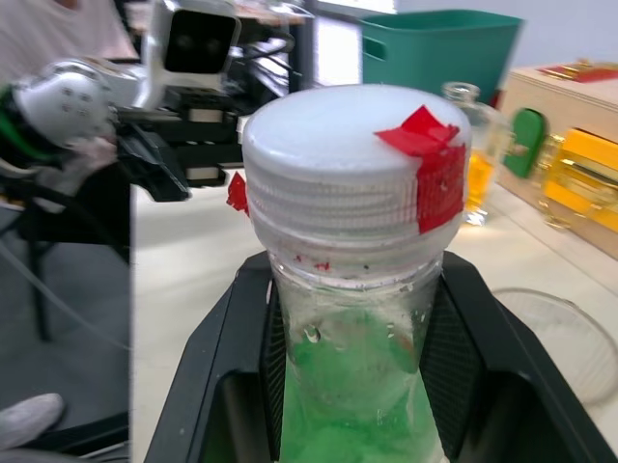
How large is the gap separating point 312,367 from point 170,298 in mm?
261

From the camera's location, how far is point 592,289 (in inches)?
12.74

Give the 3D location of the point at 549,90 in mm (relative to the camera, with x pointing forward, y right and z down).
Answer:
(385, 248, -142)

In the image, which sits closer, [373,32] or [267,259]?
[267,259]

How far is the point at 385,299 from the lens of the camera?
0.220 ft

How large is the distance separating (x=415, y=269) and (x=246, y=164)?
0.03 meters

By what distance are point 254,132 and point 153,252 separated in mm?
333

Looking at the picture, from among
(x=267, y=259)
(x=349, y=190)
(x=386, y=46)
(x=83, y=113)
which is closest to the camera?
(x=349, y=190)

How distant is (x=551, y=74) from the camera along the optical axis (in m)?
0.40

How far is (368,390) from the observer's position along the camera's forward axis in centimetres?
8.2

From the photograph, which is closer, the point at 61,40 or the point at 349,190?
the point at 349,190

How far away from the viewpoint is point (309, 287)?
0.07 metres

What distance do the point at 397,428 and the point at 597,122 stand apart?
386mm

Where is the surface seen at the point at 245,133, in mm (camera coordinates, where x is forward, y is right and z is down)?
(65, -11, -16)

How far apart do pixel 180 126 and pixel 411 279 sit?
0.19 metres

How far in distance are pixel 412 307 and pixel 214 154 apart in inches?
7.56

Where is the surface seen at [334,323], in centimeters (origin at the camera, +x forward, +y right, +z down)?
(7.1, 0.5, 1.8)

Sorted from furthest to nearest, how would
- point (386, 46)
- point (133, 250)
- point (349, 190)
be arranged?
1. point (386, 46)
2. point (133, 250)
3. point (349, 190)

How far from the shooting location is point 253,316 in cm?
6.4

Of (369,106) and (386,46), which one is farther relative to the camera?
(386,46)

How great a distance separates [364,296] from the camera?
66 mm

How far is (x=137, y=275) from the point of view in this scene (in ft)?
1.09

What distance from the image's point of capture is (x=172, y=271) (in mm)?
342
